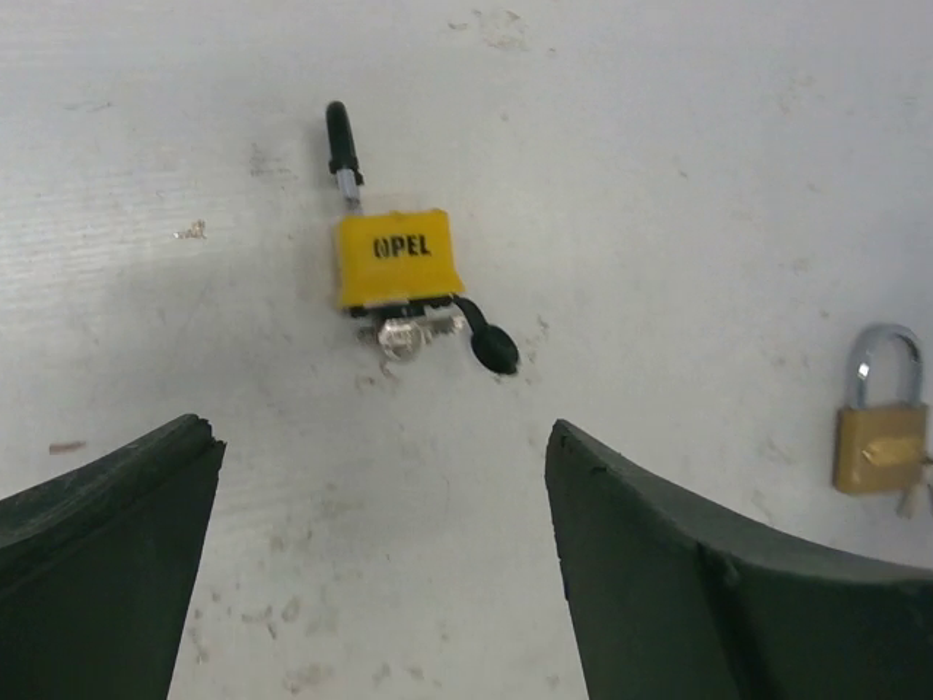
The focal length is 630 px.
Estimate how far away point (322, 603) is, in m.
0.272
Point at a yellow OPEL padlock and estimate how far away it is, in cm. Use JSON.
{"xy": [403, 288], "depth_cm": 23.9}
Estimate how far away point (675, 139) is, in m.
0.313
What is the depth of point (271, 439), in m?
0.257
